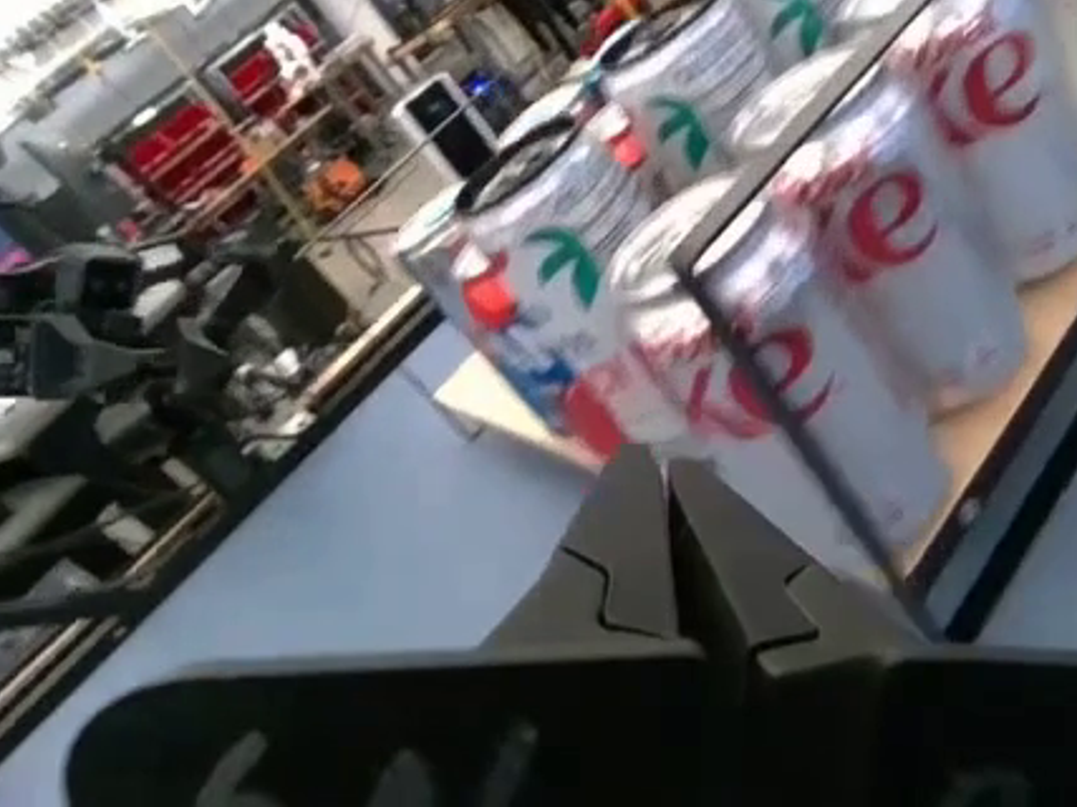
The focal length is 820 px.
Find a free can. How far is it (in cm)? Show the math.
Pixel: (689, 71)
Endpoints: (634, 126), (760, 43)
Apparent size = √((760 - 634)² + (126 - 43)²) = 151 px
Actual size ≈ 5.4 cm
Distance = focal length × actual size / apparent size = 820 × 5.4 / 151 = 29.3 cm
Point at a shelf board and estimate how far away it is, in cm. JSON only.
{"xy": [974, 432], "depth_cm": 28.0}
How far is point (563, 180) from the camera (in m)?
0.25
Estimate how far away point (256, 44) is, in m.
3.94
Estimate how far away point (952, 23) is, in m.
0.26
